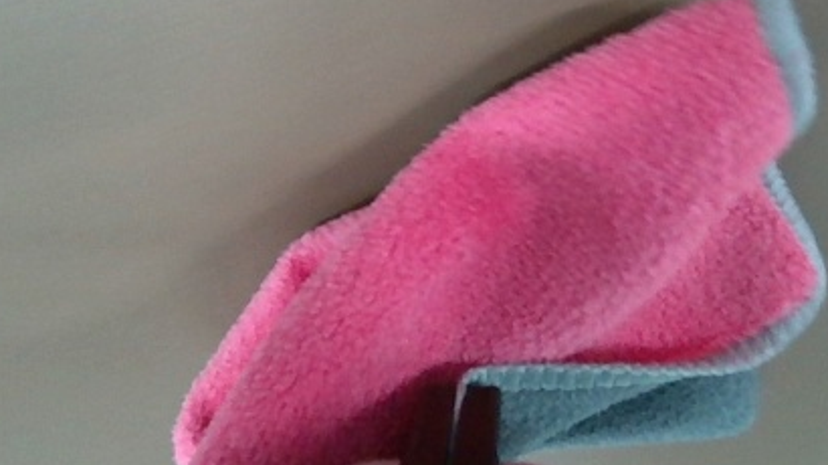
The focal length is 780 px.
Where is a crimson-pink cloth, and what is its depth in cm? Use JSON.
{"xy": [588, 221], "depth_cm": 15.3}
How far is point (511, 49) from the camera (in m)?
0.169
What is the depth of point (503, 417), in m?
0.161
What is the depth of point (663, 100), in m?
0.155
